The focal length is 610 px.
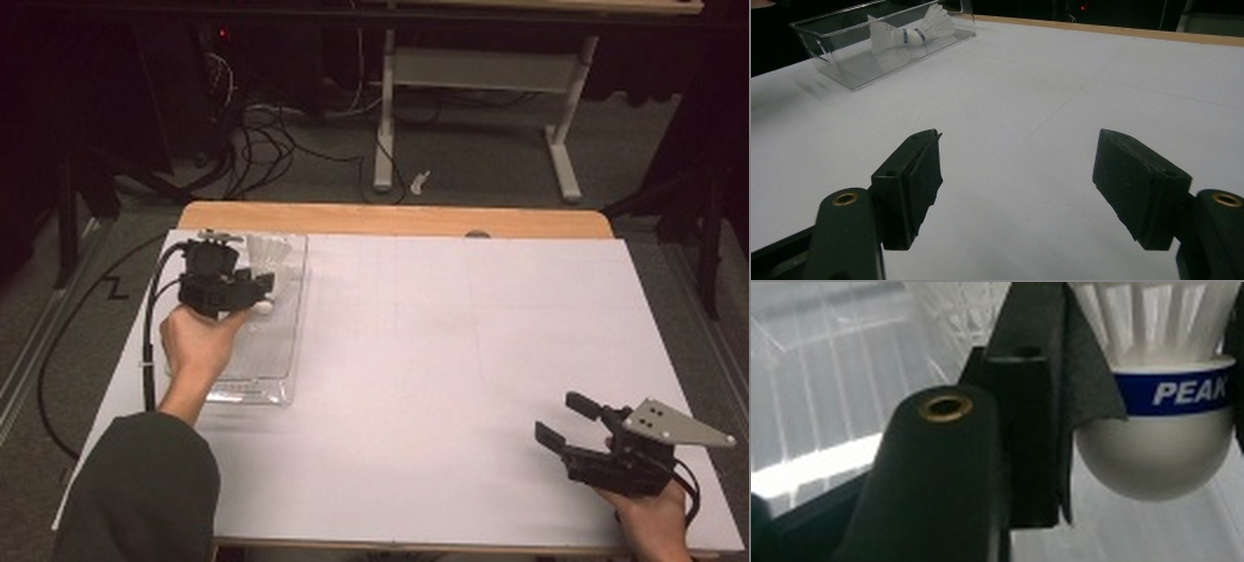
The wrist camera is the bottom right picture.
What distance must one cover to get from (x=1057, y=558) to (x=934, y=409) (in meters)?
0.131

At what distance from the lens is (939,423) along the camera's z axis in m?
0.076

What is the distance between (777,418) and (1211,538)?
0.496ft

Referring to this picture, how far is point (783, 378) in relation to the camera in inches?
8.98

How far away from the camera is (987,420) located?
0.250ft

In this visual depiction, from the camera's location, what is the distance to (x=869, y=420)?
22.1 cm

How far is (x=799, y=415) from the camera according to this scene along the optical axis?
0.223 meters

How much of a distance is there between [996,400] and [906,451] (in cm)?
1.6

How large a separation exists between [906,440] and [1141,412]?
0.111 feet

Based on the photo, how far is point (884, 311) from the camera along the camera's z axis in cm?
23.6

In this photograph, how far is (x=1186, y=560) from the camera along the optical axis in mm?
198

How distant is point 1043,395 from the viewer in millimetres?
82

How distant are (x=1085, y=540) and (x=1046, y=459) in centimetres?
12.4

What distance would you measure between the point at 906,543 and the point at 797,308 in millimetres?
196

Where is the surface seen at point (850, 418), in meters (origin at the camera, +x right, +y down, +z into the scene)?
(-0.048, -0.002, 0.222)

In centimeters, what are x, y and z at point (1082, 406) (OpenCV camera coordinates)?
(1.2, -0.2, 8.6)

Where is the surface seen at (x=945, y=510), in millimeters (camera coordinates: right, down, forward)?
(-5, 9, 64)

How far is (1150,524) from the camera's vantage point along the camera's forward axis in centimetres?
20.3
